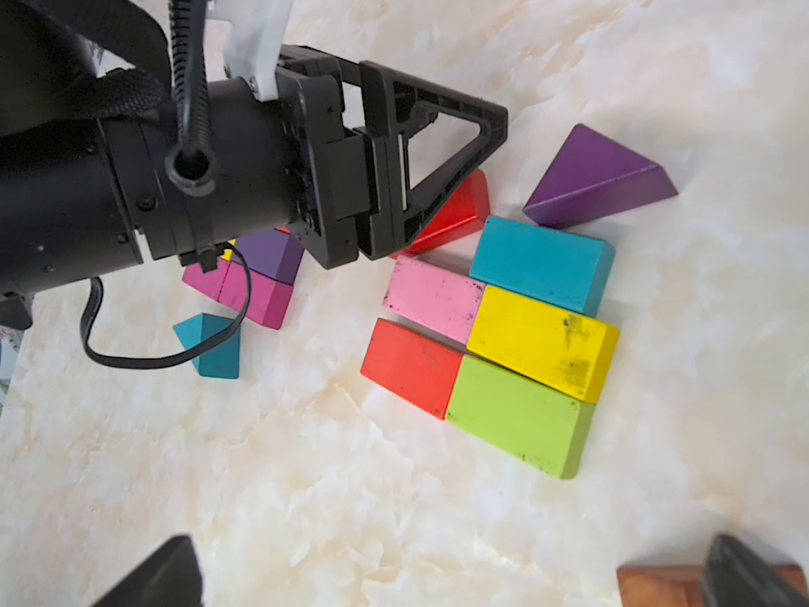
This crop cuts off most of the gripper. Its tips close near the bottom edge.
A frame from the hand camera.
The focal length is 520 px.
L/R offset from the gripper to the pink brick near (432, 295): 1.0 cm to the left.
gap fingertips the green brick near (509, 410): 12.8 cm.
depth to the pink brick near (432, 295): 25.8 cm.
